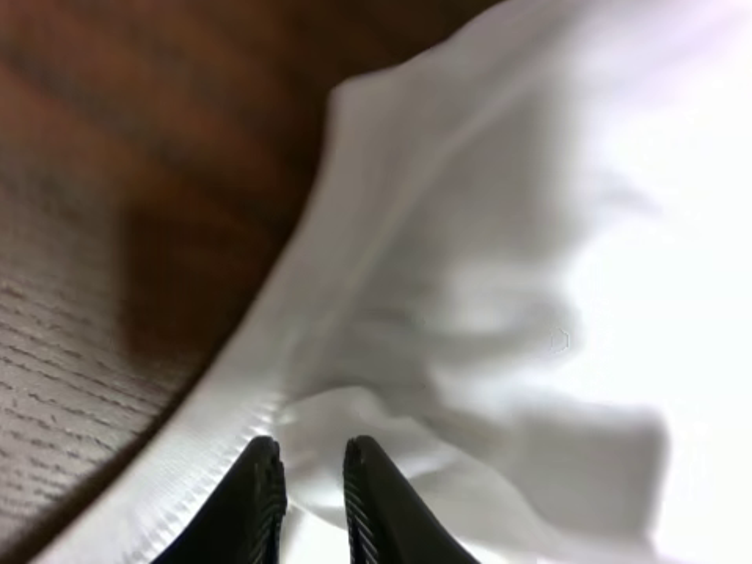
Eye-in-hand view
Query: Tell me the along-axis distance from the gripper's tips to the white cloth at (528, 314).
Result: 37 mm
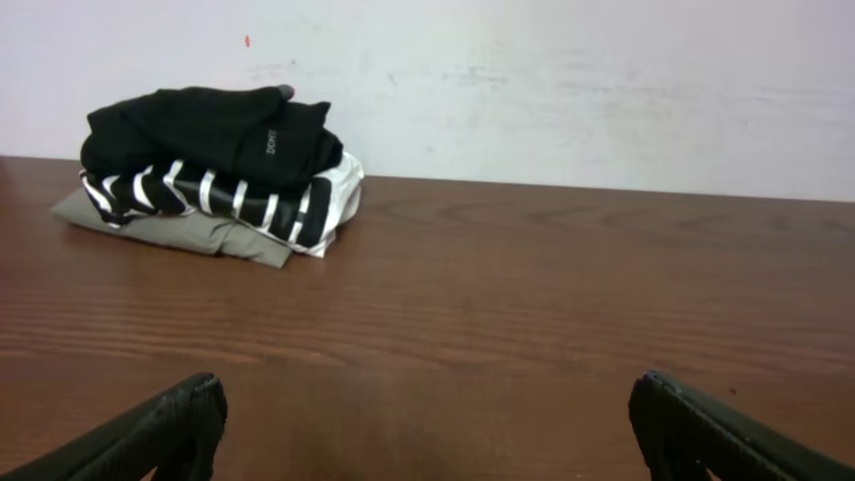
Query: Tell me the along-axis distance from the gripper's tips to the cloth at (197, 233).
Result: 289 mm
